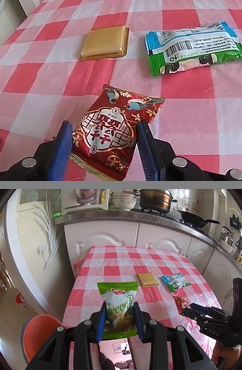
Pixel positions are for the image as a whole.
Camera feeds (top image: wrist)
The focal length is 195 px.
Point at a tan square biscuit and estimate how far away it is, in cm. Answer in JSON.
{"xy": [106, 47], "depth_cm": 24.8}
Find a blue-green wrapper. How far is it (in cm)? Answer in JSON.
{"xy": [193, 47], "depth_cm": 19.4}
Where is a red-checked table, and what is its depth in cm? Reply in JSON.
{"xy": [235, 123], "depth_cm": 14.3}
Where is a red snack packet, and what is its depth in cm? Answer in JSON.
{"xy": [114, 132], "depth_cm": 12.0}
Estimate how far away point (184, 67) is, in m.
0.19
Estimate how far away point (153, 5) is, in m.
0.31
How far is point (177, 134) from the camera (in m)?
0.16
